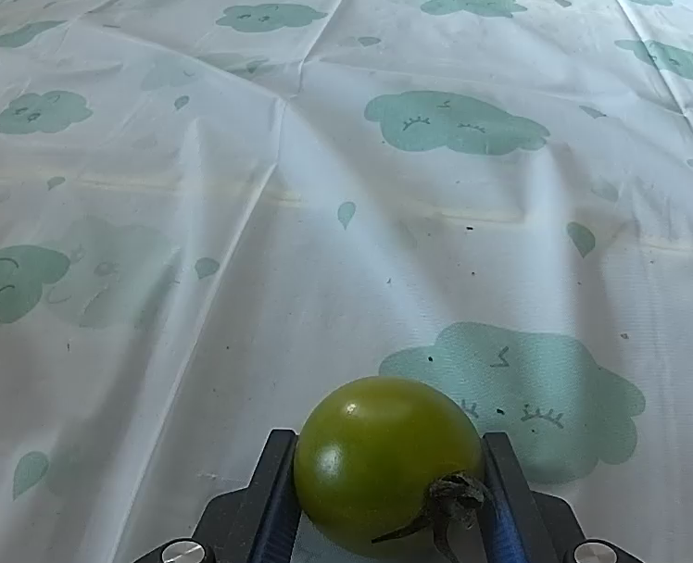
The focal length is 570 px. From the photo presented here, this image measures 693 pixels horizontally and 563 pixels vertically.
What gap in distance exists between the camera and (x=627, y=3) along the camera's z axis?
328 millimetres

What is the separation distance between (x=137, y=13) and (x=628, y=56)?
11.89 inches

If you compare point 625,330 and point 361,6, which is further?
point 361,6

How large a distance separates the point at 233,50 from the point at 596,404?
24.0 cm

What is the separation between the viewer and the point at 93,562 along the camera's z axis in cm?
11.1

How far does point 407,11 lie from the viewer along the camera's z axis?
0.30 m

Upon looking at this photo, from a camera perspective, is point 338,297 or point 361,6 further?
point 361,6

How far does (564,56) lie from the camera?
0.859 ft

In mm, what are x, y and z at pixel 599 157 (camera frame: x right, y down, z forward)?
(97, -49, 202)

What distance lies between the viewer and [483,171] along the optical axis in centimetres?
19.5

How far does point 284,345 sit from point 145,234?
6.9cm

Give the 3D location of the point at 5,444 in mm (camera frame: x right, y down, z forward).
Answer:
(-95, 44, 132)

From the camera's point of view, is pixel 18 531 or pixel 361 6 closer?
pixel 18 531

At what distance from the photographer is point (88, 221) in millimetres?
190

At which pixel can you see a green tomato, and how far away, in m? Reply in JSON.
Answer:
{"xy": [372, 460], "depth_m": 0.097}

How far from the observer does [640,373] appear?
0.455ft

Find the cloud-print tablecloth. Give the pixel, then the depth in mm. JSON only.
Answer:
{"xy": [474, 136], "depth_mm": 210}

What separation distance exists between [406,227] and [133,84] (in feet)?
0.56

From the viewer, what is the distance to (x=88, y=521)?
0.12 m
